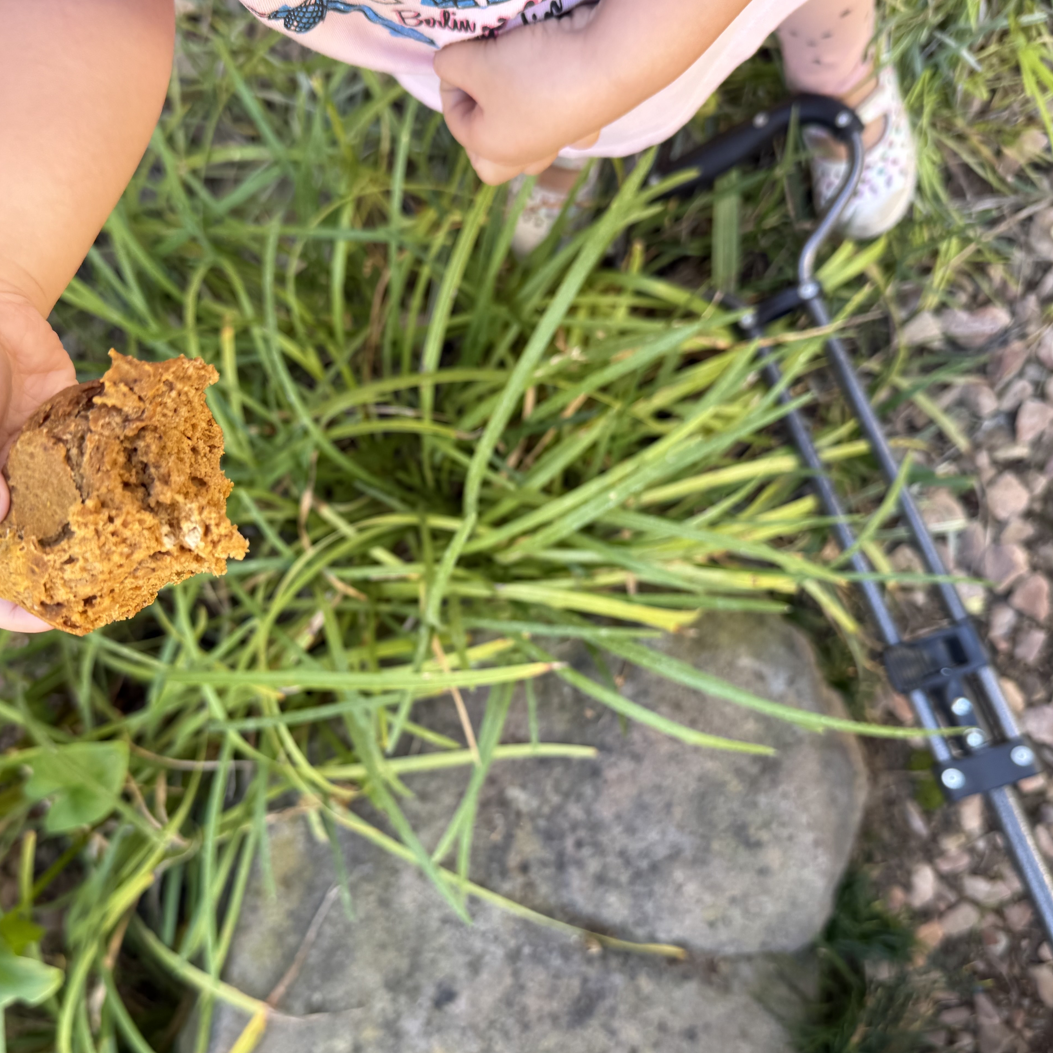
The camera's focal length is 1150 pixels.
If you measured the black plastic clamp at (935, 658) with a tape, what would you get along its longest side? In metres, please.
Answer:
Best guess, 0.058 m.
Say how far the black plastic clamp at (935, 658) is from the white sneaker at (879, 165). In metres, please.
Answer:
Just about 0.336 m.
